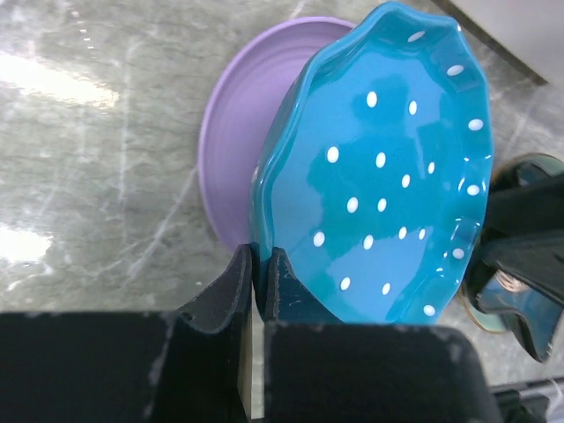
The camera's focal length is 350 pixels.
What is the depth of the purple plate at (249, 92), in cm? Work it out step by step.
Physical size ~ 14.6 cm
Opposite edges: (207, 213), (303, 18)
Size in pixels = sqrt((303 - 207)**2 + (213 - 18)**2) = 217 px
Distance = focal length * physical size / size in pixels = 350 * 14.6 / 217 = 23.5 cm
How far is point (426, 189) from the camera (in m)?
0.220
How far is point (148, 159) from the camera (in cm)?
22.2
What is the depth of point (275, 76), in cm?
25.1
